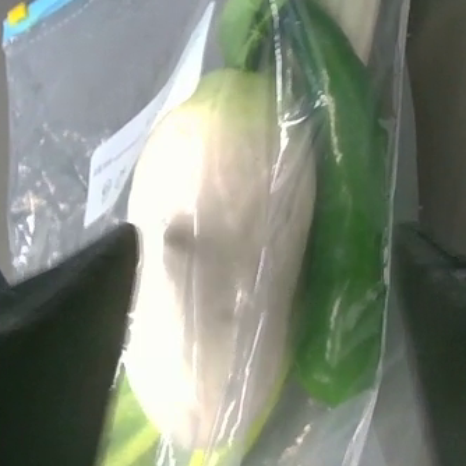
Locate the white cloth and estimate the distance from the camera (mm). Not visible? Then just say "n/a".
n/a

Does this frame include the white radish? Return a boolean.
true

